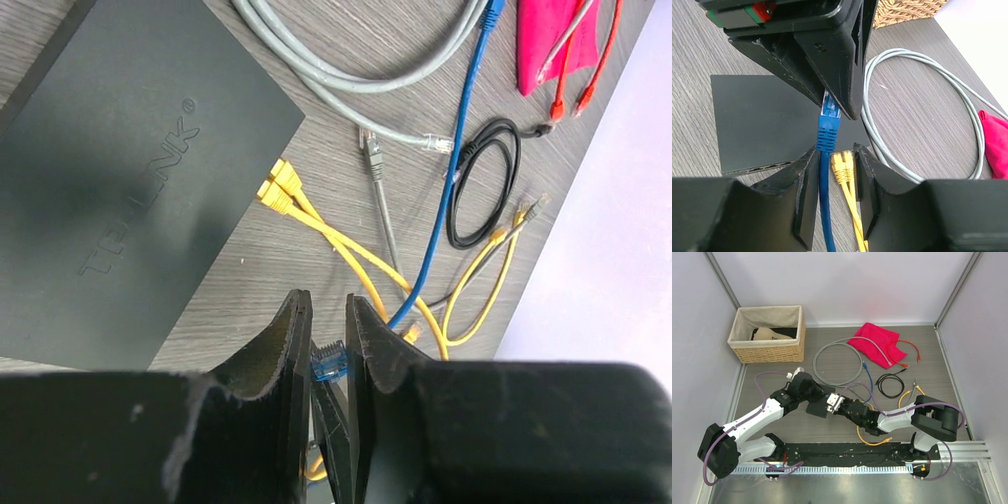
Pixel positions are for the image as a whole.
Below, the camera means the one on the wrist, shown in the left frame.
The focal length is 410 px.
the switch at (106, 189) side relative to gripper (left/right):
left
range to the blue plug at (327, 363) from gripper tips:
2.0 centimeters
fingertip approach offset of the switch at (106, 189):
4.1 centimeters
